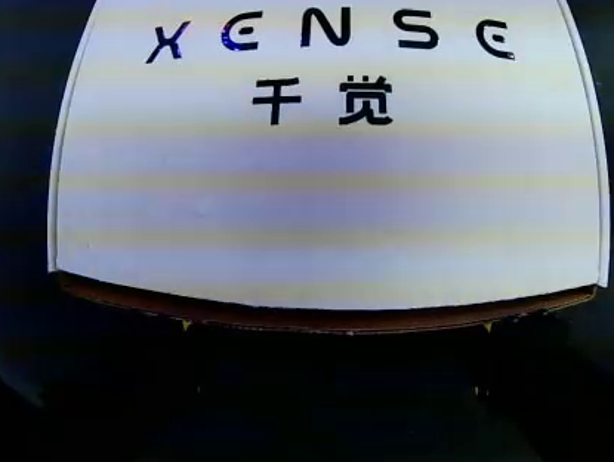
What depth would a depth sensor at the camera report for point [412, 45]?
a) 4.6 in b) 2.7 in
b
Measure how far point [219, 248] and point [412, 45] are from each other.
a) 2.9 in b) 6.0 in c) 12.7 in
a
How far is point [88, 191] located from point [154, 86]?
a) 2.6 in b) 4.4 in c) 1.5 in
c
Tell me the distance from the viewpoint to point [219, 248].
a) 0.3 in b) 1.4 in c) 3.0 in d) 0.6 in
c
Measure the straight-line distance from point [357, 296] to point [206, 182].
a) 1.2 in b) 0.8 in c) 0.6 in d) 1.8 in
d
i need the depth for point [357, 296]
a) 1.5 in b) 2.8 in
b
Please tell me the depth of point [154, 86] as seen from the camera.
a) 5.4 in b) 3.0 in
b
